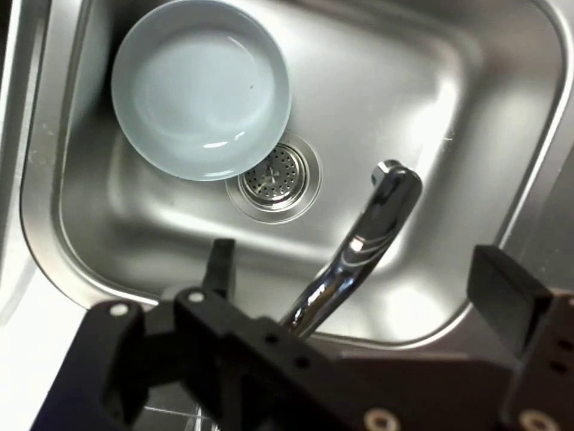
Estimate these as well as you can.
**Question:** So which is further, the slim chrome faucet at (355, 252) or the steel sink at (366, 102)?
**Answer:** the steel sink

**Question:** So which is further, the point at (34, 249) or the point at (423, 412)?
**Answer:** the point at (34, 249)

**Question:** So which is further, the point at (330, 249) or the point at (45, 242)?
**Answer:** the point at (330, 249)

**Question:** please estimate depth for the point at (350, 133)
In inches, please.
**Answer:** 21.5 inches

